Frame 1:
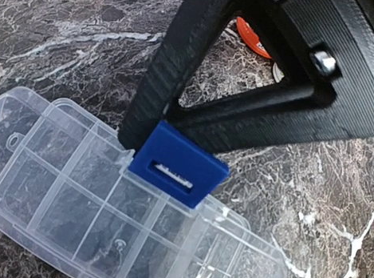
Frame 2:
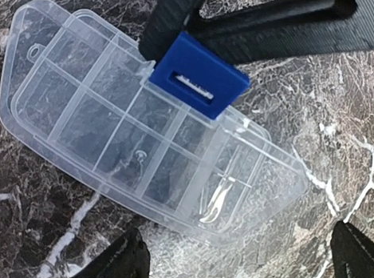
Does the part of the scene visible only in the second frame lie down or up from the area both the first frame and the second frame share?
Down
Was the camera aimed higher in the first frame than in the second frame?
Yes
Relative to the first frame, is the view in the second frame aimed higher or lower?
Lower
